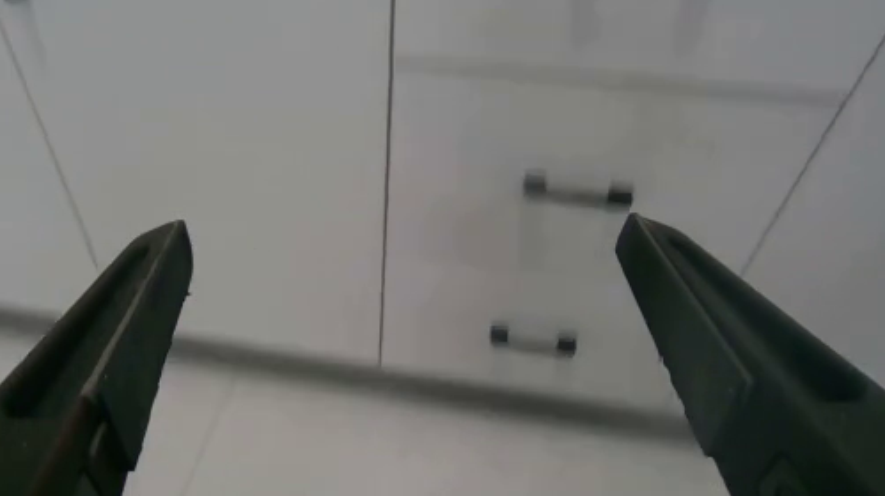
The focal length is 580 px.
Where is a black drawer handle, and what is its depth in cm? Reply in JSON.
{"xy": [618, 197], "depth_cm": 54.4}
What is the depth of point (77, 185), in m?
0.660
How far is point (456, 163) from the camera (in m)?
0.554
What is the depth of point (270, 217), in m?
0.640
